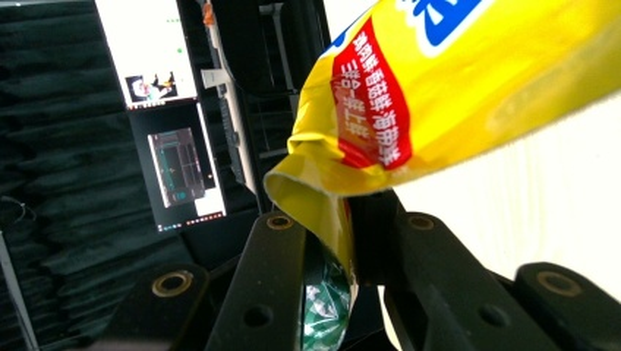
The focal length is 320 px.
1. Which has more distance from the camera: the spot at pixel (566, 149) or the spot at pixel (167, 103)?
That's the spot at pixel (167, 103).
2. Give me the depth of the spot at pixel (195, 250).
Around 1.89 m.
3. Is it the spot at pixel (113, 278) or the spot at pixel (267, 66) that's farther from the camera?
The spot at pixel (113, 278) is further.
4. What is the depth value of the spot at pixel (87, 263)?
I'd estimate 2.03 m.
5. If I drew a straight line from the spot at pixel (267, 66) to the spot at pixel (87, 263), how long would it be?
My estimate is 1.81 m.
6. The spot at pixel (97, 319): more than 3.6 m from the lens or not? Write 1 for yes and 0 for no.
0
